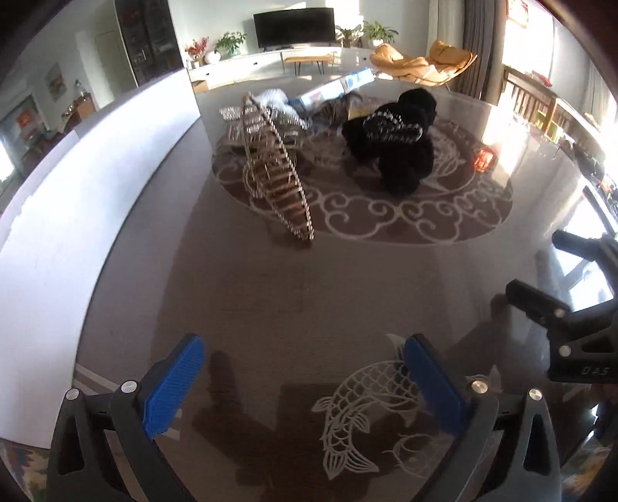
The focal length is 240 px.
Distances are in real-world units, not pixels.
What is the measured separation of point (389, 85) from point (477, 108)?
21.8cm

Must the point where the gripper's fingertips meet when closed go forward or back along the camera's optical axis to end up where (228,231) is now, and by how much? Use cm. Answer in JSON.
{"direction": "forward", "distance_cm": 3.6}

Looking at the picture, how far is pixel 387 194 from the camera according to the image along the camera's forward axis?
0.175m

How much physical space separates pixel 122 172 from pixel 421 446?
0.319 metres

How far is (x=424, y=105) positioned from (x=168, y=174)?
319 millimetres

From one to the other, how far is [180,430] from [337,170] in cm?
22.3

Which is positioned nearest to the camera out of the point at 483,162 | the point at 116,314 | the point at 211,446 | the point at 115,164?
the point at 211,446

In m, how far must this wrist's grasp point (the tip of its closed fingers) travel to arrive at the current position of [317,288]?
0.025

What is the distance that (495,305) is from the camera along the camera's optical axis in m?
0.118

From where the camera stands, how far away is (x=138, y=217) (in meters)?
0.190

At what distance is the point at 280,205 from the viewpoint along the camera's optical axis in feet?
0.482

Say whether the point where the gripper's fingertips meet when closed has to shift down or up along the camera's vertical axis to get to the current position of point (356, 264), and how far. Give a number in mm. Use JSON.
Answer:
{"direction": "up", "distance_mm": 37}

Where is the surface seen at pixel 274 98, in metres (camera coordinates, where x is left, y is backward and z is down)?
(0.033, -0.226, -0.199)

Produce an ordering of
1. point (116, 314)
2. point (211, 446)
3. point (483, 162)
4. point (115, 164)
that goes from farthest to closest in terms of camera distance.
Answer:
point (483, 162)
point (115, 164)
point (116, 314)
point (211, 446)

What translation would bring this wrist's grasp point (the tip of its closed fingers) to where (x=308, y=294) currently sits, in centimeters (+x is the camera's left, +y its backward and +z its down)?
(-0.3, -0.4, -2.0)

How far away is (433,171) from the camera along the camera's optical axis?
19.2cm

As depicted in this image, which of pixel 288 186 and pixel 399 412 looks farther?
pixel 288 186

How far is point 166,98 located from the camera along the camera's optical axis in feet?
0.716

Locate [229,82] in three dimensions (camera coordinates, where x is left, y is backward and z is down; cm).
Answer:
(88.6, -212.3, -224.3)

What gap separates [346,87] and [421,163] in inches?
7.86

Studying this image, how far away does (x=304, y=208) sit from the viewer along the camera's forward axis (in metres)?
0.148

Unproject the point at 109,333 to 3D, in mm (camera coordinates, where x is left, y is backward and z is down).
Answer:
(142, -127, 48)

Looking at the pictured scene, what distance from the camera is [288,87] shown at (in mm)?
370

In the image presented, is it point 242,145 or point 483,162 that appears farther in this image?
point 483,162

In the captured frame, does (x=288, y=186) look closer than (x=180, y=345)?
No

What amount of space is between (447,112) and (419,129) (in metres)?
0.288

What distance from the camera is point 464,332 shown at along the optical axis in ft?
0.370
